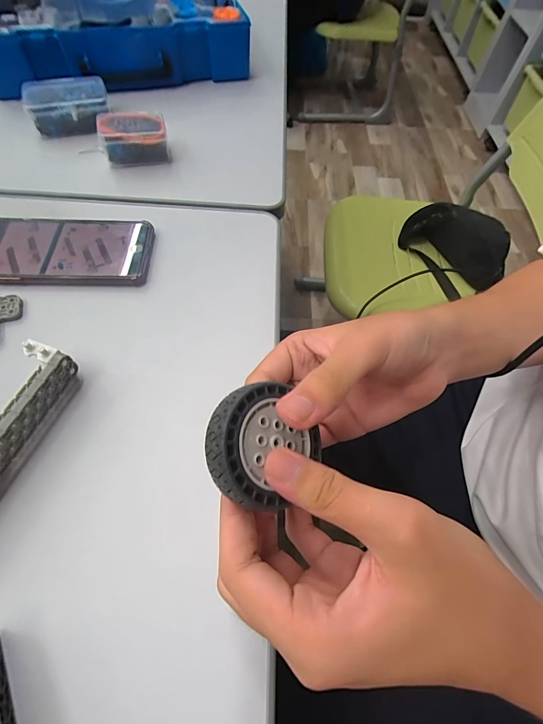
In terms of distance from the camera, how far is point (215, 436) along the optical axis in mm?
151

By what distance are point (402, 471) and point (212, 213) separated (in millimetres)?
367

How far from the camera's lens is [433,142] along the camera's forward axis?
155.9cm

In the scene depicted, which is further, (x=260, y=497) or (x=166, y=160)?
(x=166, y=160)

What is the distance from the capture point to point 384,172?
1414 mm

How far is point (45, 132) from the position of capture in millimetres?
413

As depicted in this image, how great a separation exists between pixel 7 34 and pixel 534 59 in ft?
5.36

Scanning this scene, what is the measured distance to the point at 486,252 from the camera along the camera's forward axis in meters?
0.64

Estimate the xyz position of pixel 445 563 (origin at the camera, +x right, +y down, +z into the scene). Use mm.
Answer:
(67, 77, 130)

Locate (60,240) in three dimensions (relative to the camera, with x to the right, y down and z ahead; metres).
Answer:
(-0.202, -0.116, 0.324)

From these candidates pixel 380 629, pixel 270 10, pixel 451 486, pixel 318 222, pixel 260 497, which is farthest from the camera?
pixel 318 222

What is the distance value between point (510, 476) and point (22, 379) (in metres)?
0.43

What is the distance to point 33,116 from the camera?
0.40 m

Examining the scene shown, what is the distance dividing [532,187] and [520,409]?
0.57m

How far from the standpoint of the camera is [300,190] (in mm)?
1540

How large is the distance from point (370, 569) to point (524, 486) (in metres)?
0.25

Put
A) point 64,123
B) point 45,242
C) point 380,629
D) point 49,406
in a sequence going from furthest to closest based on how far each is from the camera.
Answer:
point 64,123
point 45,242
point 49,406
point 380,629

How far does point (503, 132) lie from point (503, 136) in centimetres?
1.4

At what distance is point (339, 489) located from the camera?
149mm

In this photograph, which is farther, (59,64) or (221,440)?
(59,64)

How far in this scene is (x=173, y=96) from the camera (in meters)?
0.48

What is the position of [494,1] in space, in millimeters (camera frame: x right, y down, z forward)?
(951, -1536, 1441)

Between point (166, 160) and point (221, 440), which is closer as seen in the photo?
point (221, 440)
